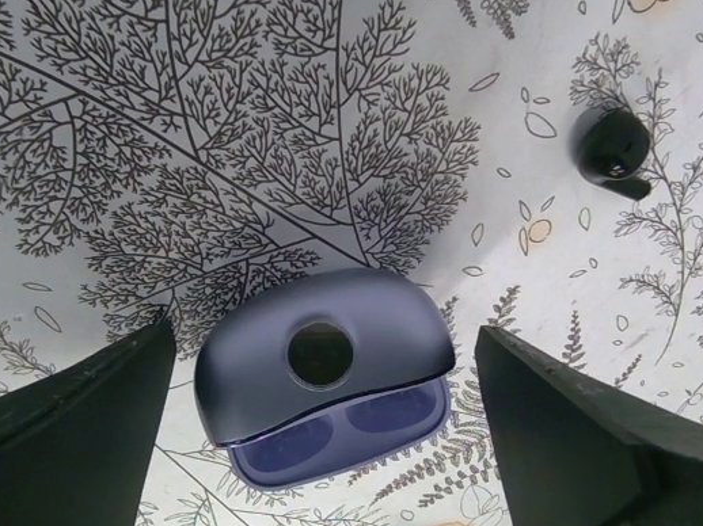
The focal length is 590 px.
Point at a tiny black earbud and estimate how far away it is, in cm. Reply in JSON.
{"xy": [612, 151], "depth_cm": 14.0}
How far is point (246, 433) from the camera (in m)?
0.132
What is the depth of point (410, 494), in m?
0.220
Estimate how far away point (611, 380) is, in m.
0.211
